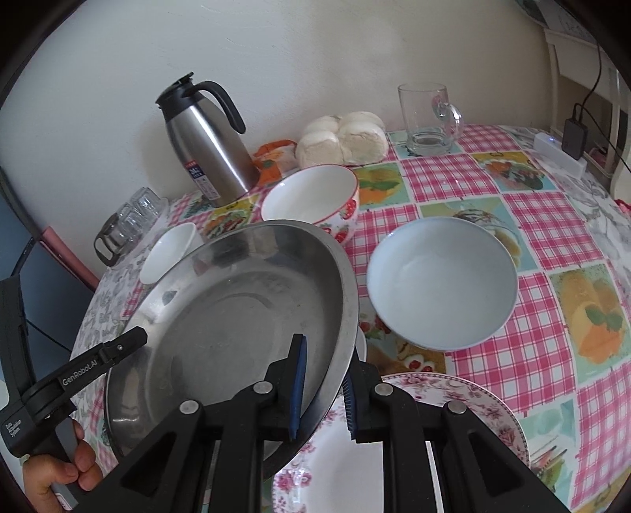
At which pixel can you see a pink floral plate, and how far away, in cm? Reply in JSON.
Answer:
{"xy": [494, 416], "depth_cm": 11.2}

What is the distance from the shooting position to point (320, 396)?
0.091 m

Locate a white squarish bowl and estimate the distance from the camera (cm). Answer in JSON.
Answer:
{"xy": [170, 251], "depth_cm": 34.6}

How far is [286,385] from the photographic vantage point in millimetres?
82

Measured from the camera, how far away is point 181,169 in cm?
55.4

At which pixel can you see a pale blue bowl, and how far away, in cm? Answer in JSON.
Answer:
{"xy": [442, 282], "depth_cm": 18.1}

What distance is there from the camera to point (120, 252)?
0.526 meters

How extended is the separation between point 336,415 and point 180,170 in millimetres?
701

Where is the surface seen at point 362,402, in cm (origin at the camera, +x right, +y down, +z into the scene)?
(1.5, 4.3, 7.5)

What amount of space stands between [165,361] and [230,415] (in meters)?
0.171

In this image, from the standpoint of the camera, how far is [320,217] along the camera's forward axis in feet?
1.018

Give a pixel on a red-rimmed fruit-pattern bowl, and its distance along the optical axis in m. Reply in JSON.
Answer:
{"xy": [316, 199], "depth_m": 0.305}

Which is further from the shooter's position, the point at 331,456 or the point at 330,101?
the point at 330,101

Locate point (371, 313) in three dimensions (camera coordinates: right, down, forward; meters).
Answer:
(0.047, 0.032, 0.215)

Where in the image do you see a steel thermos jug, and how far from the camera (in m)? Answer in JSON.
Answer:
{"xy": [205, 142], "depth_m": 0.348}

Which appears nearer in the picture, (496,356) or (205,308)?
(496,356)

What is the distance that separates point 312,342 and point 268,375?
0.207ft

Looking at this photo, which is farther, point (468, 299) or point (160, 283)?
point (160, 283)

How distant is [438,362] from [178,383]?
0.215 meters

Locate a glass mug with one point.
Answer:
[430,117]

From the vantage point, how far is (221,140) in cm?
36.5

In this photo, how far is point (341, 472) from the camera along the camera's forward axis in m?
0.138

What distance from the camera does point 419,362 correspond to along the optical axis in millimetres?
176
